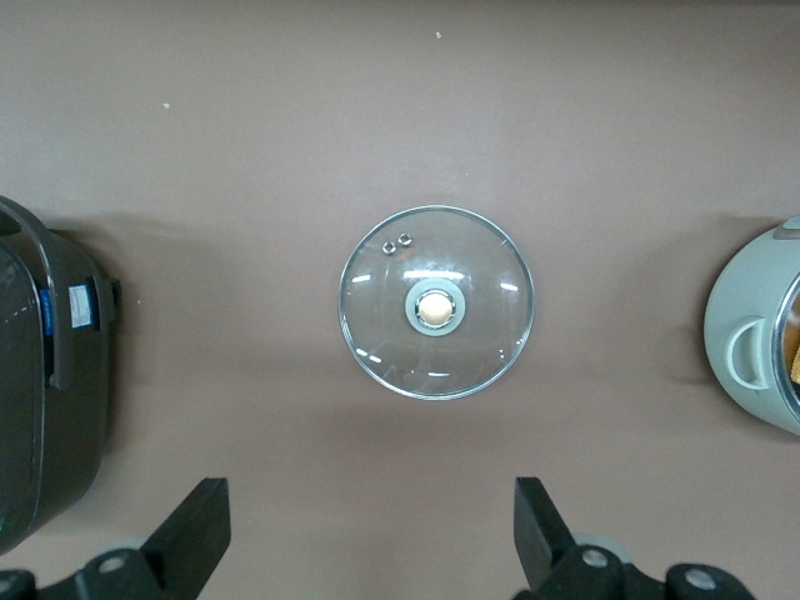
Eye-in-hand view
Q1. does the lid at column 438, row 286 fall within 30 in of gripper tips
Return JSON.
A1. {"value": true}

